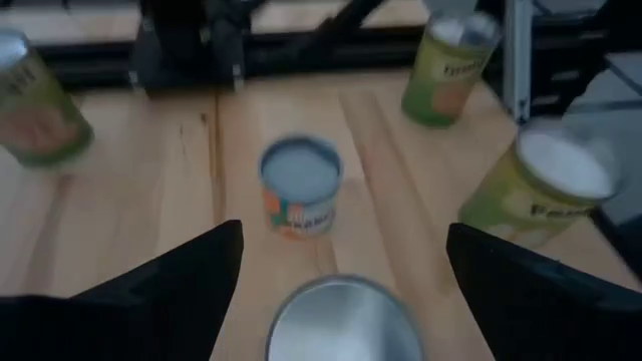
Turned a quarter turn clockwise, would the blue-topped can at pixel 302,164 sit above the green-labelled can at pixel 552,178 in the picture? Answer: yes
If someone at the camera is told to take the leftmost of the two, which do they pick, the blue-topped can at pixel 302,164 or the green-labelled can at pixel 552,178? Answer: the blue-topped can
